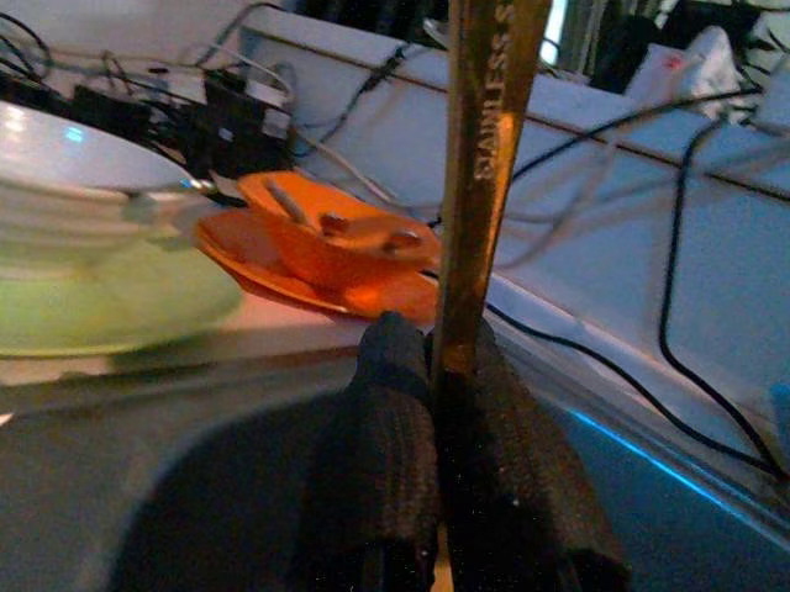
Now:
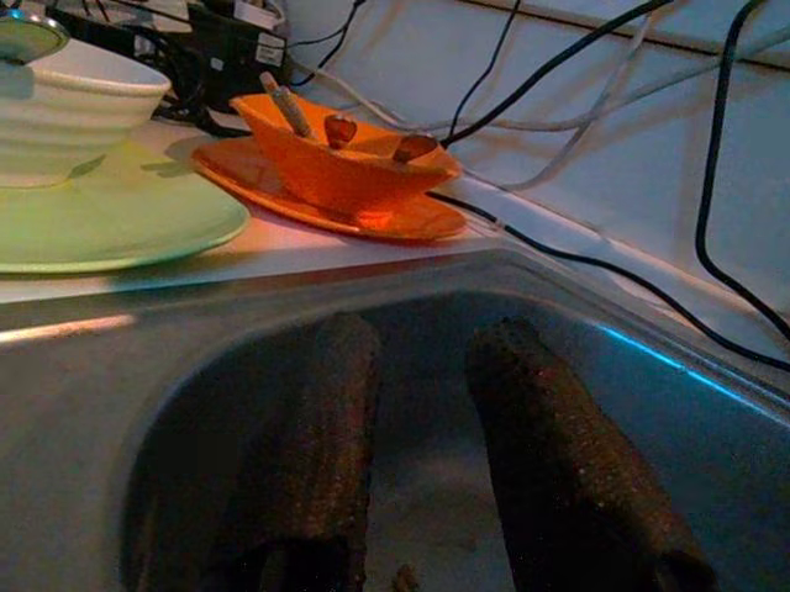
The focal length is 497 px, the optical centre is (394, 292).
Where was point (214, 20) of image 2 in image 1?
[227, 95]
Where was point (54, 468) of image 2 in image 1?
[46, 556]
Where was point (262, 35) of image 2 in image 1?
[270, 110]
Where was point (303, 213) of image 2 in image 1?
[293, 293]
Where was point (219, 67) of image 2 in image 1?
[227, 137]
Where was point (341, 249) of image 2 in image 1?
[326, 329]
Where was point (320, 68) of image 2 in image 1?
[321, 143]
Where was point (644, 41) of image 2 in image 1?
[618, 147]
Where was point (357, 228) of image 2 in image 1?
[344, 308]
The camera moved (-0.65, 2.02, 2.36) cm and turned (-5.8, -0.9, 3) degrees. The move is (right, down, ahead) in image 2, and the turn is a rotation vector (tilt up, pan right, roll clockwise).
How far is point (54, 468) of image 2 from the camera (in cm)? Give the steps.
Match in image 1: (46, 556)
Lens distortion: small
With the camera's turn undone = (46, 556) rotated by (5.8, 0.9, -3) degrees = (86, 509)
Disparity in y = 509 − 468 = 41 px
Pixels from centre = 509 − 292 = 217 px
Depth = (focal length × move down − pixels from centre × move ahead) ÷ disparity = (497 × 2.02 − 217 × 2.36) ÷ 41 = (1003.94 − 512.12) ÷ 41 = 491.82 ÷ 41 = 12.0 cm
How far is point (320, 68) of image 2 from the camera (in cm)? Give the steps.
Match in image 1: (321, 143)
Lens distortion: small
With the camera's turn undone = (321, 143) rotated by (5.8, 0.9, -3) degrees = (317, 91)
Disparity in y = 91 − 68 = 23 px
Pixels from centre = 91 − 292 = -201 px
Depth = (focal length × move down − pixels from centre × move ahead) ÷ disparity = (497 × 2.02 − (-201) × 2.36) ÷ 23 = (1003.94 − (-474.36)) ÷ 23 = 1478.3 ÷ 23 = 64.3 cm
